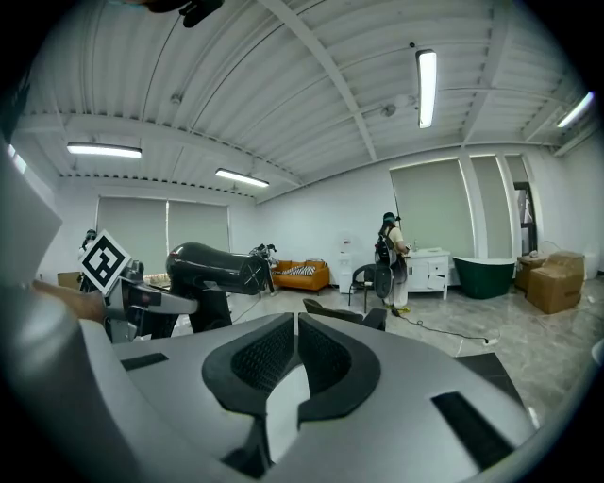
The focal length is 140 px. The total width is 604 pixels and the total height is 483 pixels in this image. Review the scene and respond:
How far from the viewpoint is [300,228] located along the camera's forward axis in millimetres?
3585

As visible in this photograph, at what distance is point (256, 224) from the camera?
14.460ft

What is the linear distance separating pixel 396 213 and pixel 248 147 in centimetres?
293.9

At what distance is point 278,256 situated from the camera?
4005 millimetres

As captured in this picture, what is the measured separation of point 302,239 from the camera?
3.568 metres

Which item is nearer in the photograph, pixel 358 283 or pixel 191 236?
pixel 358 283

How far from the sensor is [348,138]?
79.65 inches

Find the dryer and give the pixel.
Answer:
[211,266]

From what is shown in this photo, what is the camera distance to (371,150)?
214.1 cm

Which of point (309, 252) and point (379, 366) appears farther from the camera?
point (309, 252)

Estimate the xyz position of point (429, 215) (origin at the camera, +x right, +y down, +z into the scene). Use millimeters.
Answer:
(2447, -499, 2143)

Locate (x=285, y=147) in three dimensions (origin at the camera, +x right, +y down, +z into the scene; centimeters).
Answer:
(-25.9, -163.6, 221.4)

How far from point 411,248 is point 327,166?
8.060ft

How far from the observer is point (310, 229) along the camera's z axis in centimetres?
343.2

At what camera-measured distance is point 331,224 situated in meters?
3.150

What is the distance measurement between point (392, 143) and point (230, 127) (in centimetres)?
273.0

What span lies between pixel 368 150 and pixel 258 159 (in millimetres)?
2014
